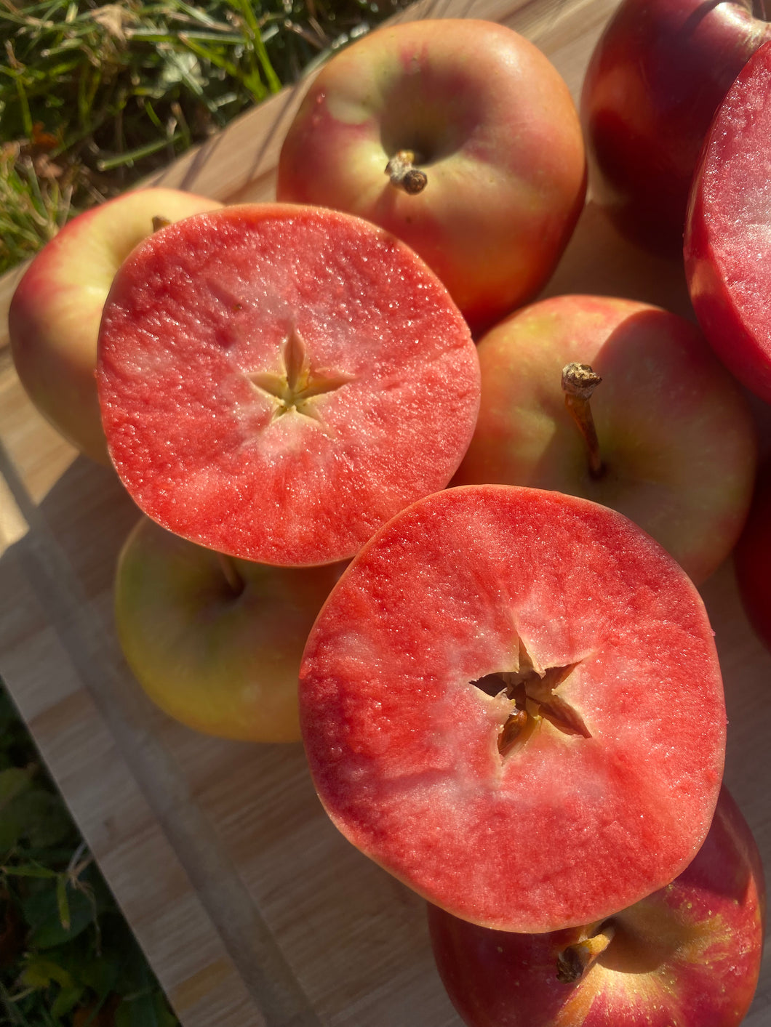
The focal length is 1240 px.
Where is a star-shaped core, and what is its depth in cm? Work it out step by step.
Location: (532, 701)
Edge pixels: (486, 674), (588, 738)
Span in pixels = √((588 − 486)² + (738 − 674)²) = 120 px
True span ≈ 1.9 cm
Distance = focal length × true span / span in pixels = 1240 × 1.9 / 120 = 19.6 cm
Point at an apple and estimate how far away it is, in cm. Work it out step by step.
Location: (515, 706)
Edge pixels: (410, 506), (623, 907)
Span in pixels = √((623 − 410)² + (907 − 506)²) = 454 px
True span ≈ 7.1 cm
Distance = focal length × true span / span in pixels = 1240 × 7.1 / 454 = 19.4 cm
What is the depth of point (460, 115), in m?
0.240
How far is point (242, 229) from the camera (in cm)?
21.6
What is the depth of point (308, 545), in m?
0.208
